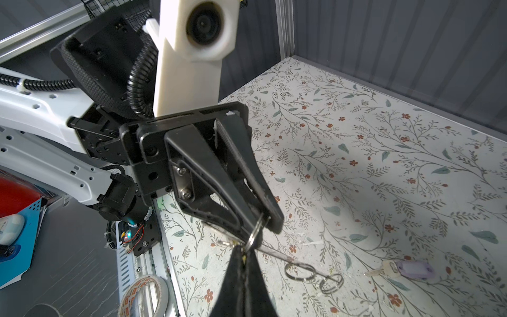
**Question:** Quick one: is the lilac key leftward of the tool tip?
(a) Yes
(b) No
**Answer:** b

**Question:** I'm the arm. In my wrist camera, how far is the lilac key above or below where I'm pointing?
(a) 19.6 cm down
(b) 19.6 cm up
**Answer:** a

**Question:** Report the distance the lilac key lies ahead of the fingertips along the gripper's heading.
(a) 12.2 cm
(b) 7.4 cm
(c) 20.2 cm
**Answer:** a

